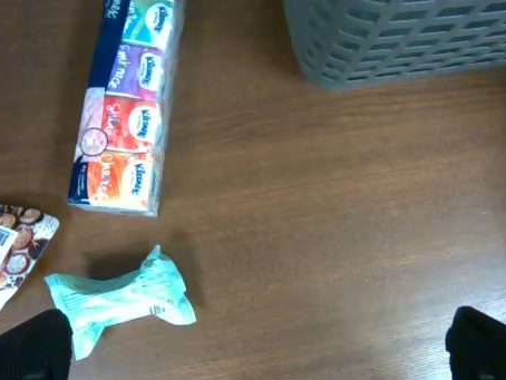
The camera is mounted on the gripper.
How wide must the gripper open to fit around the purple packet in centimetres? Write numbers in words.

Five centimetres.

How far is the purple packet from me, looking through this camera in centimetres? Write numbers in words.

Thirty-five centimetres.

